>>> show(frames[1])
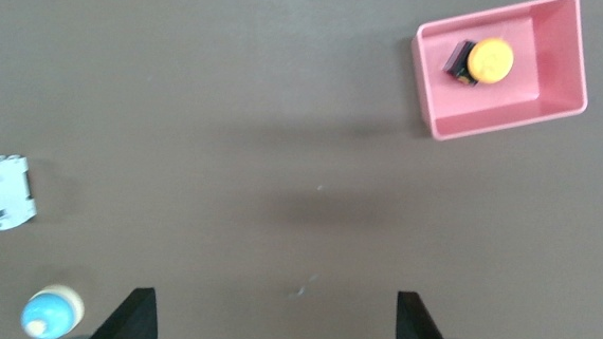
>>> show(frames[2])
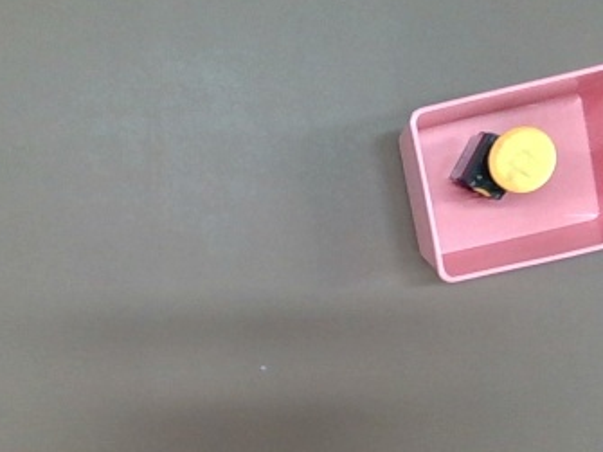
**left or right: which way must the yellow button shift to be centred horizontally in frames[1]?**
Left.

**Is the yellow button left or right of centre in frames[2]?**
Right.

